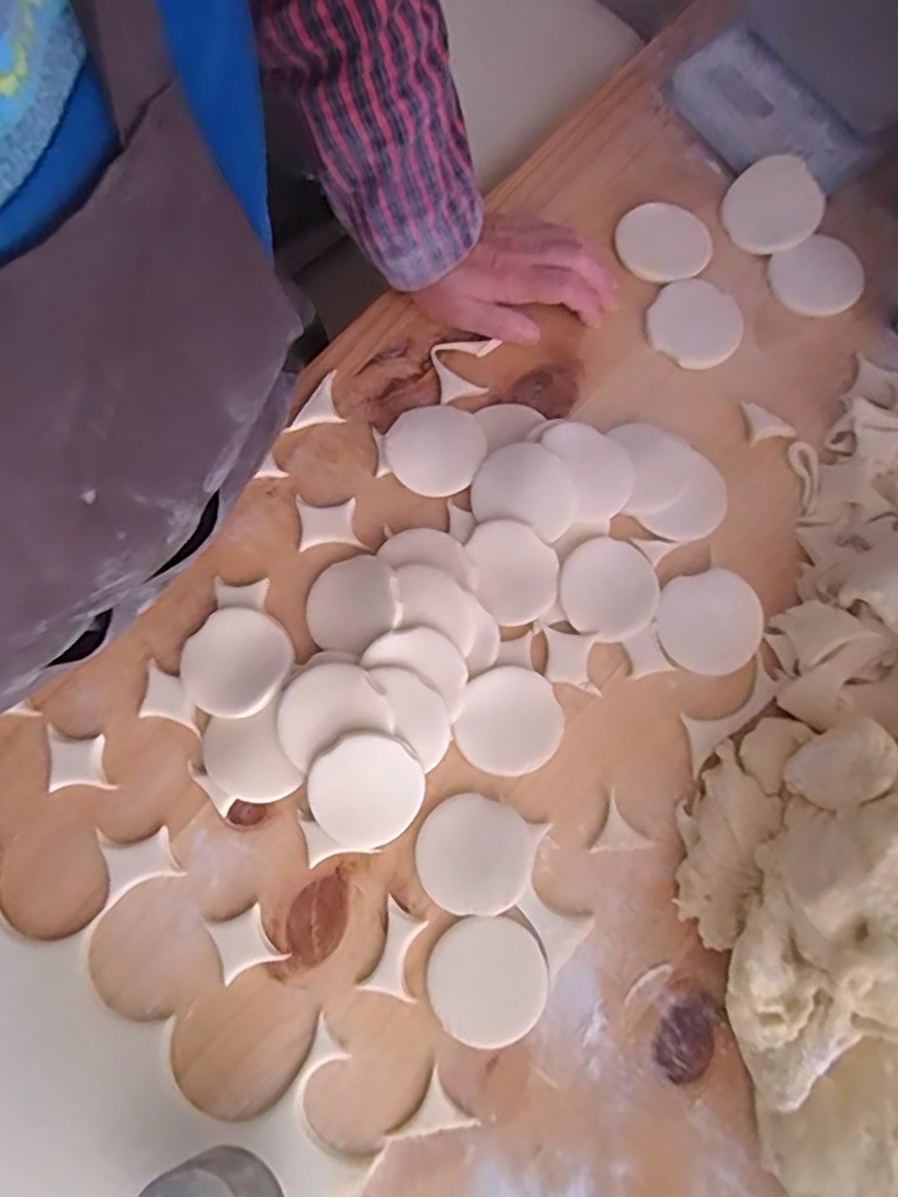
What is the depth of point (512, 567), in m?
0.473
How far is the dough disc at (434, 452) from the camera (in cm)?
49.9
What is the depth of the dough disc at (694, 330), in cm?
53.6
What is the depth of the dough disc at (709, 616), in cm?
47.7
